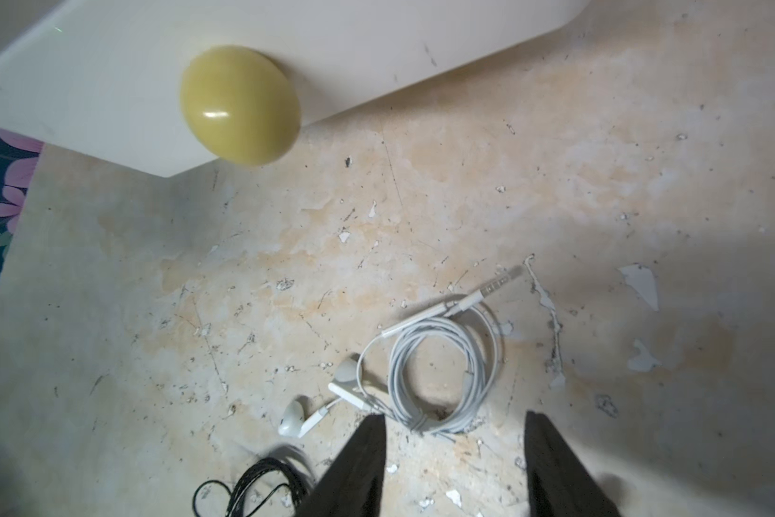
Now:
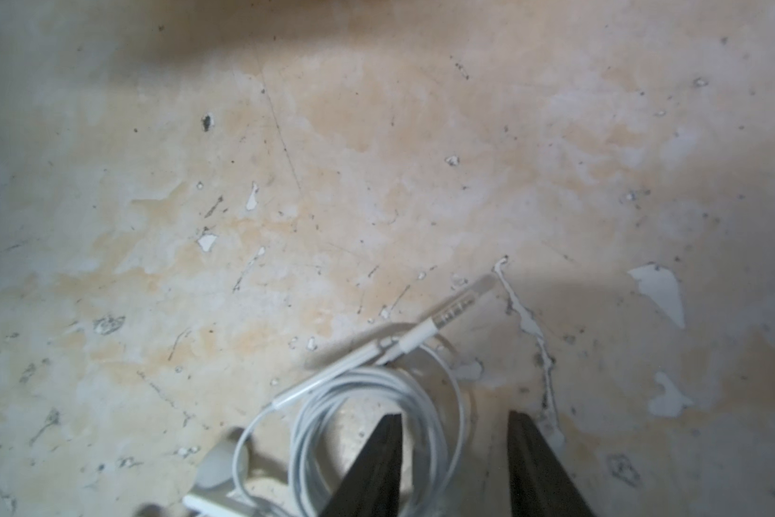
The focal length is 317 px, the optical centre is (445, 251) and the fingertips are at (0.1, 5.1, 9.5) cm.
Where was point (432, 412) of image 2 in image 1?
[477, 351]
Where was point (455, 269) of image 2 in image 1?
[498, 261]
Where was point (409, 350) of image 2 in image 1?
[465, 309]
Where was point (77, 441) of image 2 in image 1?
[264, 353]
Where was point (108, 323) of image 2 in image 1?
[285, 283]
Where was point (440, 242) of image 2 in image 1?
[489, 243]
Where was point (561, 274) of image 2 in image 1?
[570, 268]
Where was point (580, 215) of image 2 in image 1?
[586, 228]
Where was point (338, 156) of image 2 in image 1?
[427, 184]
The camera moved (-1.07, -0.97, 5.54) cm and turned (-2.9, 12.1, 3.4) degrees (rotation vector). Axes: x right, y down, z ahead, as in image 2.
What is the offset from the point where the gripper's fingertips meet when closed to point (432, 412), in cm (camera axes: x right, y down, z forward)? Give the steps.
Same point in image 1: (477, 351)
Lens distortion: small
Corrected for the turn = (477, 351) rotated by (2.9, -12.1, -3.4) degrees = (415, 333)
Shift in y = 333 − 412 = -79 px
Pixels from centre = 333 − 251 = 82 px
Depth = (focal length × move down − pixels from centre × move ahead) / shift = (317 × (-0.97) − 82 × 5.54) / (-79) = (-307.49 − 454.28) / (-79) = -761.77 / (-79) = 9.6 cm
Right of the camera ≈ -0.4 cm
Down from the camera ≈ 4.6 cm
Offset = (right, down, depth) − fingertips = (-0.4, 4.6, 9.6) − (0.1, 5.1, 9.5) = (-0.5, -0.5, 0.1) cm
Between the fingers? yes
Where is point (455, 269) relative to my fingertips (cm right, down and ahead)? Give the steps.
Same point in image 1: (498, 261)
Lens distortion: small
Corrected for the turn = (498, 261) rotated by (2.9, -12.1, -3.4) degrees = (431, 244)
Shift in y = 244 − 269 = -25 px
Pixels from centre = 244 − 251 = -7 px
Depth = (focal length × move down − pixels from centre × move ahead) / shift = (317 × (-0.97) − (-7) × 5.54) / (-25) = (-307.49 − (-38.78)) / (-25) = -268.71 / (-25) = 10.7 cm
Right of the camera = (x − centre x) × depth / focal length = (455 − 445) × 10.7 / 317 = 0.3 cm
Down from the camera = (y − centre y) × depth / focal length = (269 − 251) × 10.7 / 317 = 0.6 cm
Offset = (right, down, depth) − fingertips = (0.3, 0.6, 10.7) − (0.1, 5.1, 9.5) = (0.2, -4.5, 1.2) cm
Between the fingers? no
